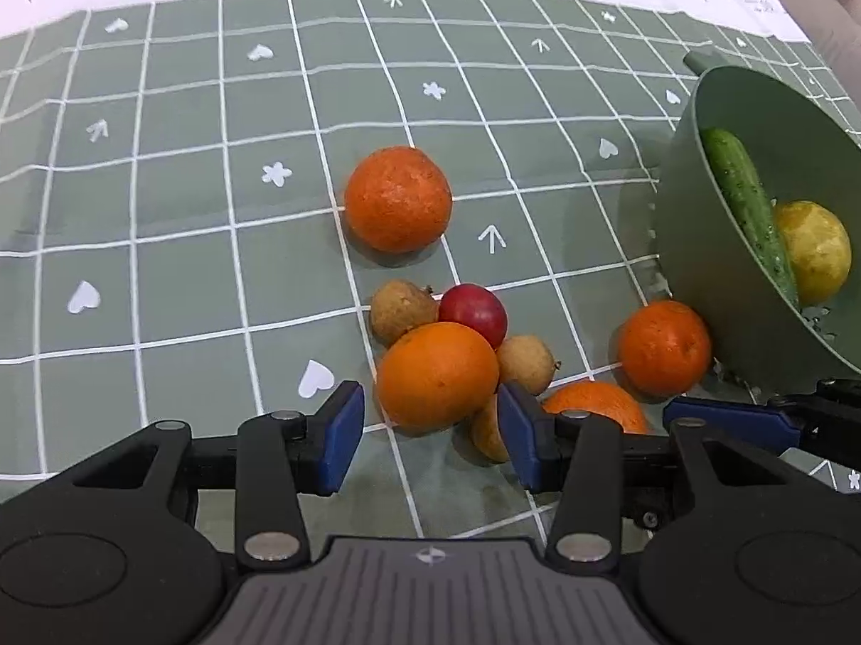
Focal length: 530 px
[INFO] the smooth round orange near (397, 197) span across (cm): 4.5
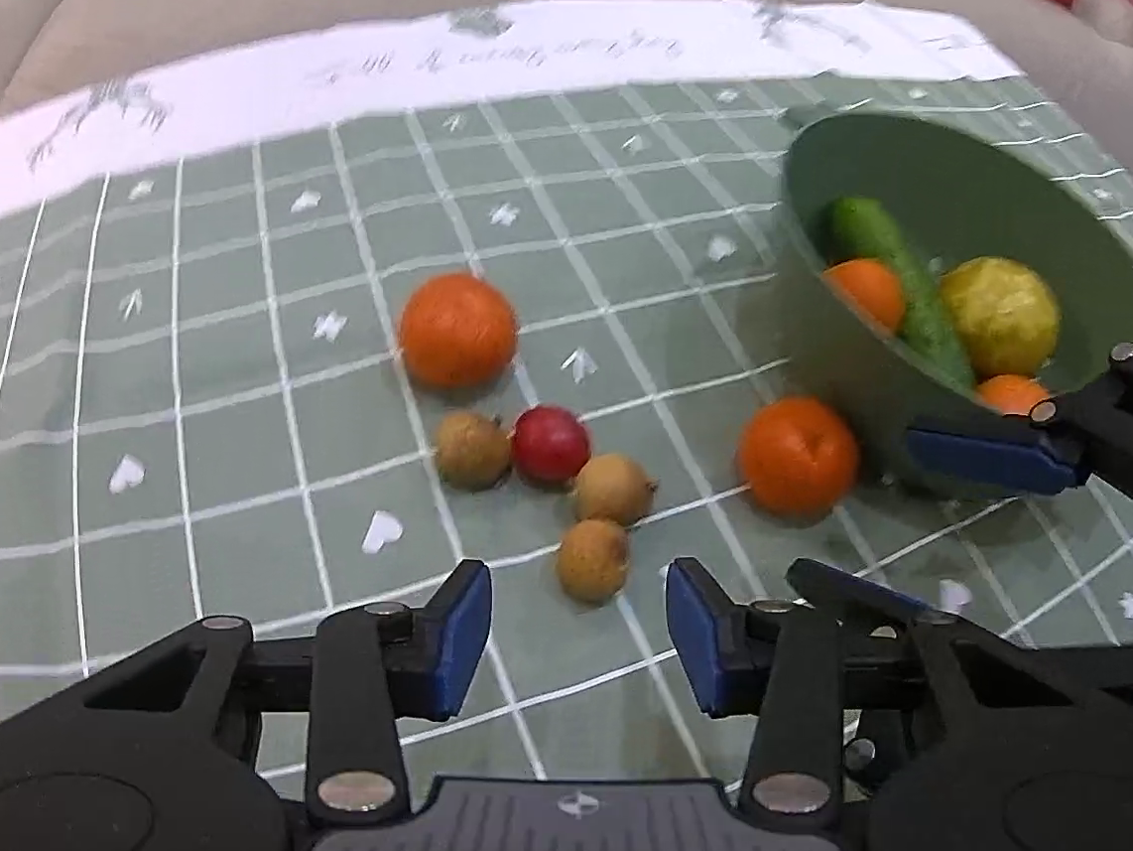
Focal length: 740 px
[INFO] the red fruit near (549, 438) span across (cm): 2.8
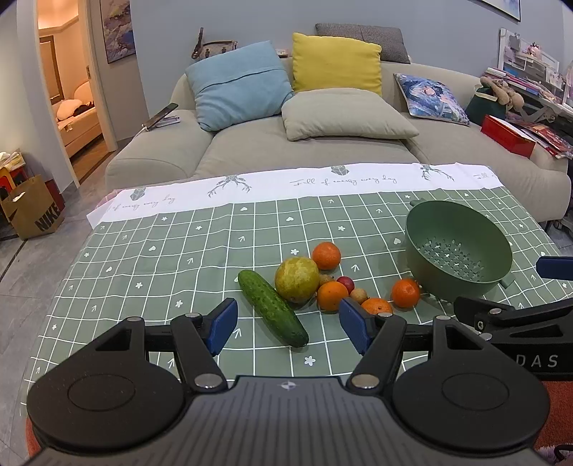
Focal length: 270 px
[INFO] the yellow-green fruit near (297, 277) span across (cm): 6.1
